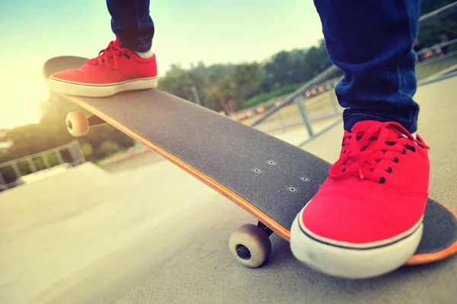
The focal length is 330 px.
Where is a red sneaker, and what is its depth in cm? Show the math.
Pixel: (366, 205)
Endpoints: (327, 273), (407, 132)
Size in pixels = √((407 − 327)² + (273 − 132)²) = 162 px
Physical size ≈ 14.1 cm
Distance = focal length × physical size ÷ size in pixels = 330 × 14.1 ÷ 162 = 28.7 cm
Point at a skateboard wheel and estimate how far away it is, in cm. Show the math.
Pixel: (250, 245)
Endpoints: (238, 228), (262, 264)
Size in pixels = √((262 − 238)² + (264 − 228)²) = 43 px
Physical size ≈ 5.1 cm
Distance = focal length × physical size ÷ size in pixels = 330 × 5.1 ÷ 43 = 39.1 cm
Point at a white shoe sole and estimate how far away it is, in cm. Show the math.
Pixel: (353, 256)
Endpoints: (292, 251), (412, 254)
Size in pixels = √((412 − 292)² + (254 − 251)²) = 120 px
Physical size ≈ 9.6 cm
Distance = focal length × physical size ÷ size in pixels = 330 × 9.6 ÷ 120 = 26.4 cm
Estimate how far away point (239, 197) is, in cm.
38.5
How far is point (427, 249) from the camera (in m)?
0.28
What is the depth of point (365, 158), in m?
0.31
